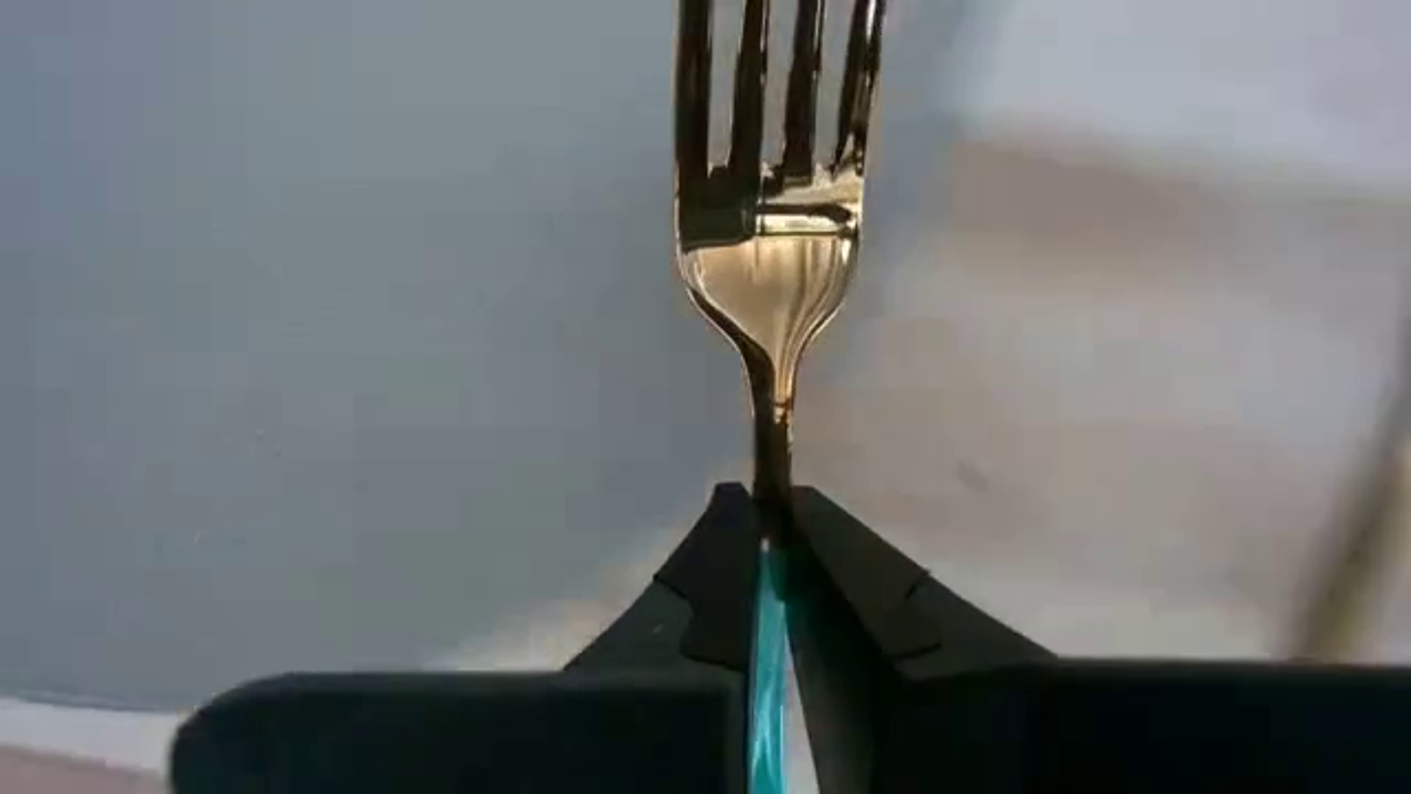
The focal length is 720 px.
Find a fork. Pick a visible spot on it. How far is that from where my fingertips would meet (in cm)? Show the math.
Where the fingertips would meet: pixel (770, 518), depth ≈ 10.9 cm
Fork: pixel (766, 212), depth ≈ 9.5 cm
Forward = object depth − fingertip depth = 9.5 − 10.9 = -1.4 cm
Right of the fingertips ≈ -0.2 cm
Down from the fingertips ≈ -4.3 cm
Distance = √(forward² + right² + down²) = √((-1.4)² + (-0.2)² + (-4.3)²) = 4.5 cm
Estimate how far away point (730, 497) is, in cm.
10.1
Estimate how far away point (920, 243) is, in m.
0.132
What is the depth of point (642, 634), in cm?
6.3
